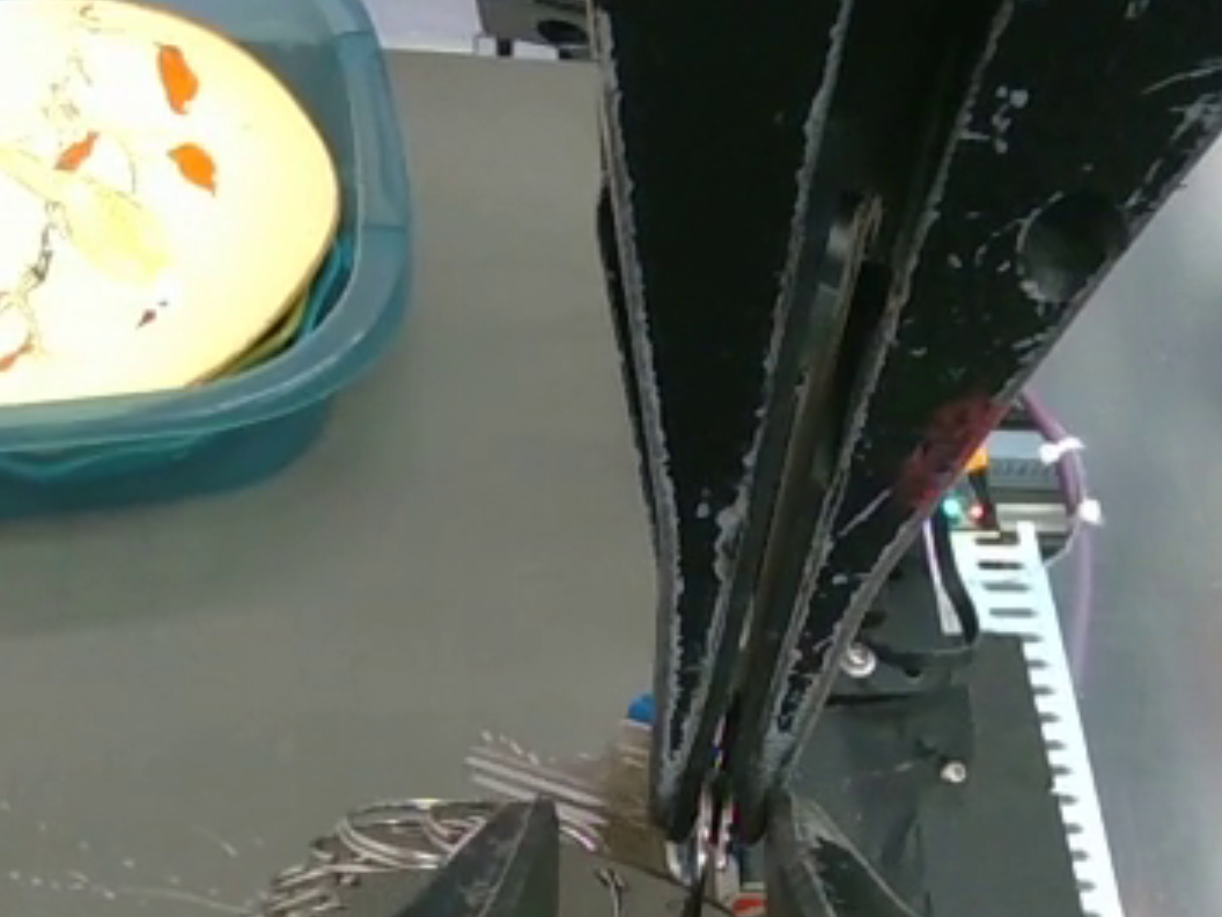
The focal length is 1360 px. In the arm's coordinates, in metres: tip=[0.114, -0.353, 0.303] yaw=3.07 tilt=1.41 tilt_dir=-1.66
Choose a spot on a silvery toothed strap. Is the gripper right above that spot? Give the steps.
Silvery toothed strap: at (1001, 567)
Spot straight below the gripper: (654, 833)
Offset right in the picture ≈ 0.155 m
Offset up in the picture ≈ 0.238 m
Picture right, in the arm's axes = (cos(yaw), sin(yaw)) = (cos(3.07), sin(3.07)) = (-0.997, 0.072)
Picture up, in the arm's axes = (-sin(yaw), cos(yaw)) = (-0.072, -0.997)
Move = offset right × picture right + offset up × picture up = 0.155 × (-0.997, 0.072) + 0.238 × (-0.072, -0.997) = (-0.172, -0.226) m
Target = tip + move = (0.114, -0.353) + (-0.172, -0.226) = (-0.058, -0.579) m
Length of the move = √((-0.172)² + (-0.226)²) = 0.284 m
Lined up (within 0.02 m)? 0.284 ≥ 0.02, so no
